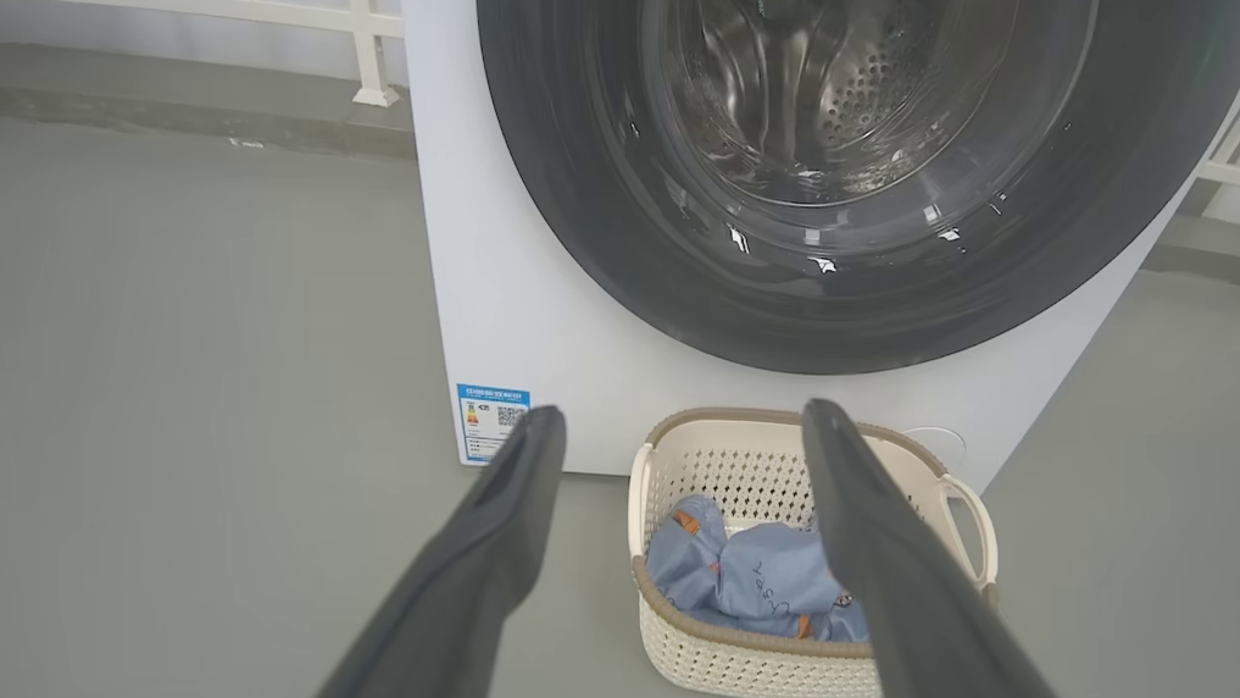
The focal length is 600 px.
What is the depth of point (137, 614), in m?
0.45
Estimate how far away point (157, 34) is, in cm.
100.4
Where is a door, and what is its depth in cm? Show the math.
Location: (1165, 169)
Endpoints: (501, 131), (1215, 131)
Size in the image = 1215 - 501 = 714 px
True size ≈ 45.0 cm
Depth = focal length * true size / size in the image = 600 * 45.0 / 714 = 37.8 cm
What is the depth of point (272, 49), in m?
1.02
